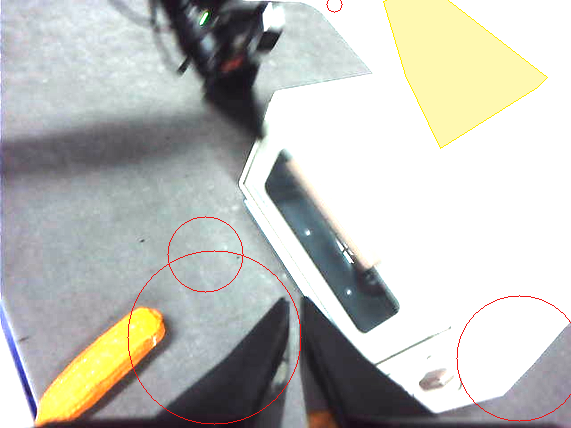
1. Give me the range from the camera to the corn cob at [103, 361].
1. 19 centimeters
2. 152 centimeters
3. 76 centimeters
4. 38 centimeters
4. 38 centimeters
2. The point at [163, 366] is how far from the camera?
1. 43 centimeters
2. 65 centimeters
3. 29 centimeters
1. 43 centimeters
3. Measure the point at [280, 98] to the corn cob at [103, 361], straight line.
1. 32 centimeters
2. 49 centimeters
1. 32 centimeters
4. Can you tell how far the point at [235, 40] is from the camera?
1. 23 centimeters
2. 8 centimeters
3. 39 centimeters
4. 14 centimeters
3. 39 centimeters
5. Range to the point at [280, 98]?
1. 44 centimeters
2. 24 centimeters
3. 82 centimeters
1. 44 centimeters
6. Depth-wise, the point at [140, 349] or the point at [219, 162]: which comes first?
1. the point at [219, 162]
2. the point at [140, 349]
2. the point at [140, 349]
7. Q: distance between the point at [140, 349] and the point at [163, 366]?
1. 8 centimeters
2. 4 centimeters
2. 4 centimeters
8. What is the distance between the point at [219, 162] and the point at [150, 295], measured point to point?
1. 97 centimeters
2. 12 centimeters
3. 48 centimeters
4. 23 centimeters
4. 23 centimeters
